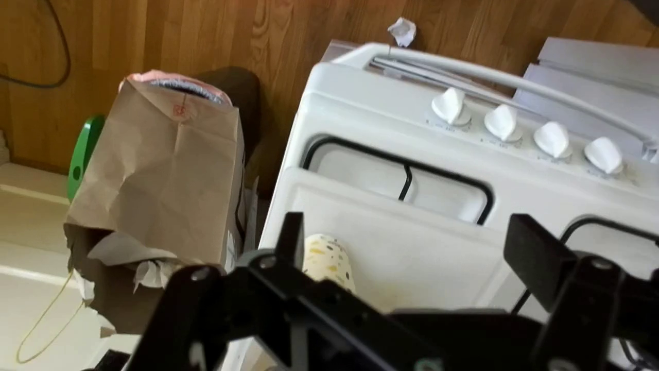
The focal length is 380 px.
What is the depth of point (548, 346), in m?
0.074
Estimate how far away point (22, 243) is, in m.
1.089
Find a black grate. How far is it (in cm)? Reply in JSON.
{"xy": [406, 164], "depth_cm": 43.9}
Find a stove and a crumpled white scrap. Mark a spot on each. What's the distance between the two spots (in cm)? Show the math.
Stove: pixel (370, 108), depth: about 45.2 cm
Crumpled white scrap: pixel (402, 32), depth: about 133.2 cm
Difference in the image plane: about 49.6 cm
Depth difference = 133.2 - 45.2 = 88.0 cm
Distance = sqrt(difference in the image plane^2 + depth difference^2) = sqrt(49.6^2 + 88.0^2) = 101.0 cm
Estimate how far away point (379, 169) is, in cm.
44.5
